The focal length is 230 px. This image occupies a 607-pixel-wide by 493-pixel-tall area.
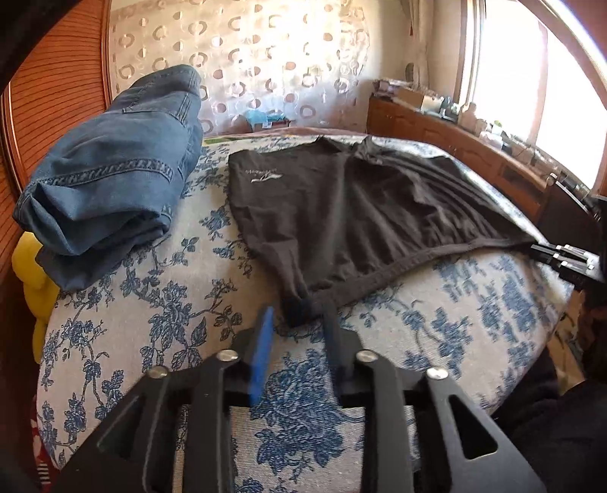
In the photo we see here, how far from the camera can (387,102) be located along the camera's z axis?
1.635 metres

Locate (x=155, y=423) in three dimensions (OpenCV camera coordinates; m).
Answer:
(-0.040, 0.047, 0.044)

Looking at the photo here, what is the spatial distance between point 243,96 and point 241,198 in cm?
190.6

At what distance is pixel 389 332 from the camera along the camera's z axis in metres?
0.136

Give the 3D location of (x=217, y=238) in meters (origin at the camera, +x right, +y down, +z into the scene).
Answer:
(-0.067, -0.014, 0.190)

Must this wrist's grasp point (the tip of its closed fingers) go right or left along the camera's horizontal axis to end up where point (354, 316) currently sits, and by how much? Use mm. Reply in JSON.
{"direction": "right", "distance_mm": 37}

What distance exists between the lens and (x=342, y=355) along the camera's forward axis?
0.077 m

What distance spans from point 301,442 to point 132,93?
395 mm

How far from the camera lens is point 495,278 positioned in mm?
171

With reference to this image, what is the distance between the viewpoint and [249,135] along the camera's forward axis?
121.0 cm

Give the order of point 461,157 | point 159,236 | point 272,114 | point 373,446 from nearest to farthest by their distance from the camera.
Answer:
point 373,446, point 159,236, point 461,157, point 272,114

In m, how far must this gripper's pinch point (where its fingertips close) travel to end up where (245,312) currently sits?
0.035

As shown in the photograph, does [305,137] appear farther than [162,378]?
Yes

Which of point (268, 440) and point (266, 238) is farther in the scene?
point (266, 238)

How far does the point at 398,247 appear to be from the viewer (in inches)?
7.09

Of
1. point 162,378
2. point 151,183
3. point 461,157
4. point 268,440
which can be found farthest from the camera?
point 461,157

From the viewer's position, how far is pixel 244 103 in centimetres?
163.8

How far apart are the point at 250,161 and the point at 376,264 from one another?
0.667 ft

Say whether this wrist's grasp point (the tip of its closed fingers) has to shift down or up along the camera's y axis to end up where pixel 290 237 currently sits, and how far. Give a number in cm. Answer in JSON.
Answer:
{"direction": "up", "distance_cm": 4.9}

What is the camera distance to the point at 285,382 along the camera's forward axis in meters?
0.113

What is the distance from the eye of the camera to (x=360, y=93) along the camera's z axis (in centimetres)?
177.1

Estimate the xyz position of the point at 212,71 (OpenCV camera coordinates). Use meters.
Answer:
(-0.680, -1.462, 1.350)

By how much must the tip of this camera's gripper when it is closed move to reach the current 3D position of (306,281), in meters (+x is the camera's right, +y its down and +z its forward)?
(0.006, -0.018, 0.025)

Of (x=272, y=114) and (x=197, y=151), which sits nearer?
(x=197, y=151)

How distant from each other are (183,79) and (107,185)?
0.192 metres

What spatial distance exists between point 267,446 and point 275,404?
0.079ft

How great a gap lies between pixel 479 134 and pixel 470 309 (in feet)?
5.464
